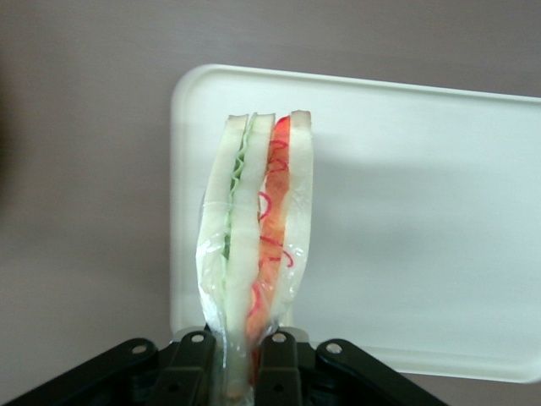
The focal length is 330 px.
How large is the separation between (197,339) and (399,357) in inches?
11.43

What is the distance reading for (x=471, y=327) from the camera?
324mm

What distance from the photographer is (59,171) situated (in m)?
0.28

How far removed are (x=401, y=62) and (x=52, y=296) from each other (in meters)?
0.38

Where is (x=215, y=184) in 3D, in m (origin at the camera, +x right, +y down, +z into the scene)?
(-0.026, -0.010, 0.146)

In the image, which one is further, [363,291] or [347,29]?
[363,291]

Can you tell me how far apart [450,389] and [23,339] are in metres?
0.45

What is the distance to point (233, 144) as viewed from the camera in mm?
158

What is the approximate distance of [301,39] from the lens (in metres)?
0.25

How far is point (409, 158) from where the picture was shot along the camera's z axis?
0.28 m

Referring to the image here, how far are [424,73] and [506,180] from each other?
118 millimetres

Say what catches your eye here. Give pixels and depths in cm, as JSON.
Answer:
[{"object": "tray", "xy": [423, 228], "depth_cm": 29.3}, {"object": "sandwich", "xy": [256, 237], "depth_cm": 13.0}]

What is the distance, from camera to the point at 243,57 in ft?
0.84

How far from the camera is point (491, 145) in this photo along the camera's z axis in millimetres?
271

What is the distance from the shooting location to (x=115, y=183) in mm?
287

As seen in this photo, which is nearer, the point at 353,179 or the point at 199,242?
the point at 199,242

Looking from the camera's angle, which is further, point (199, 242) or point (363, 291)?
point (363, 291)

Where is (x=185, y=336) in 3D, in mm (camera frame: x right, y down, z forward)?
(-32, 47, 119)
